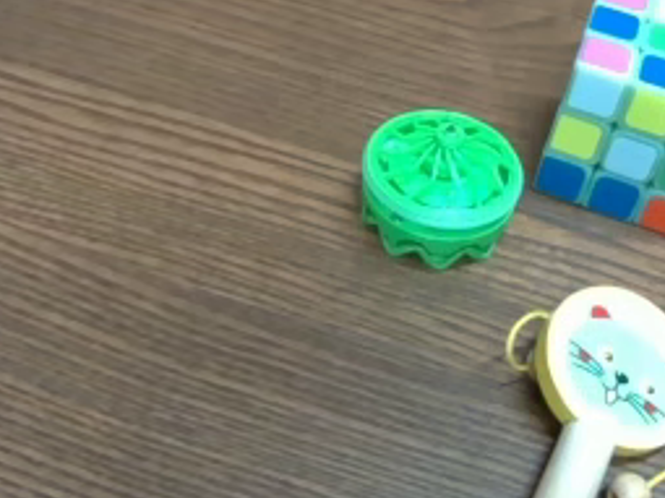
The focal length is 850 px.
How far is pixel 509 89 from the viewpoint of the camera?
0.332 m

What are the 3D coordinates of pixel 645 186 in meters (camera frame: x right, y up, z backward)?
(0.105, 0.021, -0.275)

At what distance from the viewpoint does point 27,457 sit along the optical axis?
0.225 m

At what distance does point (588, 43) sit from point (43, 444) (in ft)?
0.641

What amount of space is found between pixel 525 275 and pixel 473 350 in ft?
0.119

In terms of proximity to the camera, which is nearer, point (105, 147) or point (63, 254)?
point (63, 254)

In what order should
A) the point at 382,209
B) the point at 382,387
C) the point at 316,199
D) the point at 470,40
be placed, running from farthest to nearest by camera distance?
the point at 470,40 → the point at 316,199 → the point at 382,209 → the point at 382,387

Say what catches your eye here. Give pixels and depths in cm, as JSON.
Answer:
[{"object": "wooden cat-face rattle", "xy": [598, 421], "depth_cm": 22.0}, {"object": "green disc", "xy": [444, 183], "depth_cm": 26.4}, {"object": "colourful cube", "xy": [653, 102], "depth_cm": 25.1}]

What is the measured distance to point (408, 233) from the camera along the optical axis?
0.260 m

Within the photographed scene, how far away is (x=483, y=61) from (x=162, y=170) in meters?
0.137

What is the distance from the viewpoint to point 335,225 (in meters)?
0.281

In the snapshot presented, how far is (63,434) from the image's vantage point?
0.230m

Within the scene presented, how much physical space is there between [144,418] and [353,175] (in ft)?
0.364

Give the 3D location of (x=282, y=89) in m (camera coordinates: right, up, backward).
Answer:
(-0.017, 0.059, -0.324)

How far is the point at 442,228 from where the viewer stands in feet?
0.837

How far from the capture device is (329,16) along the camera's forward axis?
1.170 ft

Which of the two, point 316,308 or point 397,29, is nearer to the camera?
point 316,308

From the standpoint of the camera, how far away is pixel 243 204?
285mm
